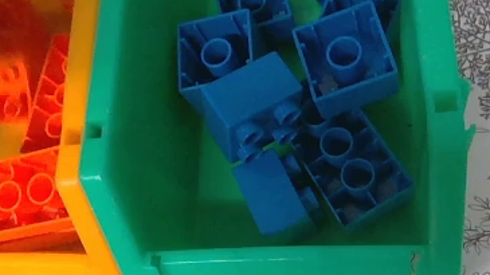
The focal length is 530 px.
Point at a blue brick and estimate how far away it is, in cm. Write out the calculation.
Pixel: (344, 47)
Edge pixels: (330, 15), (363, 104)
Apparent size = √((363 − 330)² + (104 − 15)²) = 95 px
Actual size ≈ 3.5 cm
Depth = focal length × actual size / apparent size = 530 × 3.5 / 95 = 19.5 cm
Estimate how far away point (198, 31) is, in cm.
21.6
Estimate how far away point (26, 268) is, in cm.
20.8
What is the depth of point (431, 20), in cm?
15.5
